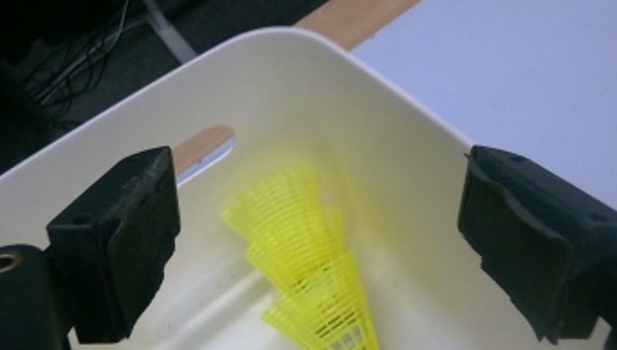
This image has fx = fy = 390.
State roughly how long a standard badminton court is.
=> About 13.4 meters (44 feet).
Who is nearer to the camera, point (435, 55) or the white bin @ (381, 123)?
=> The white bin @ (381, 123)
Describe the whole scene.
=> A gripper with two dark jaws is held over a cream plastic bin with rounded corners and a handle slot. Bright yellow mesh shuttlecocks lie nested together inside it. Behind the bin are a pale surface with a wooden edge and, at the upper left, a dark floor area with cables.
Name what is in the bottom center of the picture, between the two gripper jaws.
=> It is a group of bright yellow, mesh-skirted objects that look like plastic shuttlecocks.
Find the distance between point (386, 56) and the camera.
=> 36.4 cm
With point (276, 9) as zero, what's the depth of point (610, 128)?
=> -129.2 cm
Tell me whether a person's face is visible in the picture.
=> No, there is no face visible in the picture.
